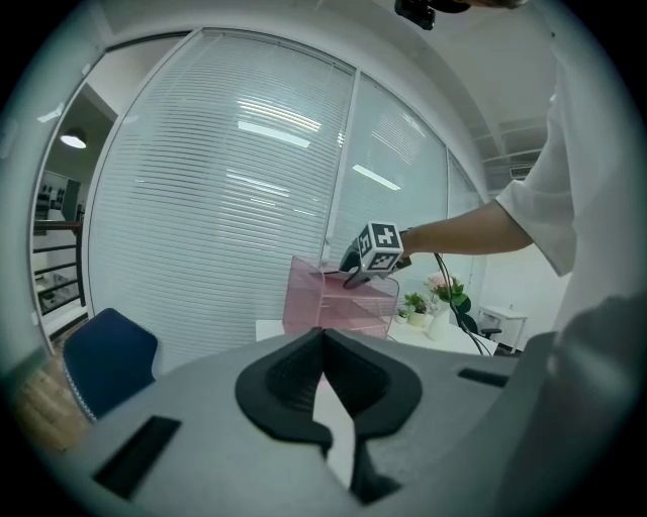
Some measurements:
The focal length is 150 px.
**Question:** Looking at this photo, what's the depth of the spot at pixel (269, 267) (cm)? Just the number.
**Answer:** 59.2

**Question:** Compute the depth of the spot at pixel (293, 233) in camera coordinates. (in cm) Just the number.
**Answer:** 61.9

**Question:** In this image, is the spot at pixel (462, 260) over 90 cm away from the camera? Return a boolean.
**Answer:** True

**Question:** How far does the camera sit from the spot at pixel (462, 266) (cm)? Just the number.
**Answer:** 130.5

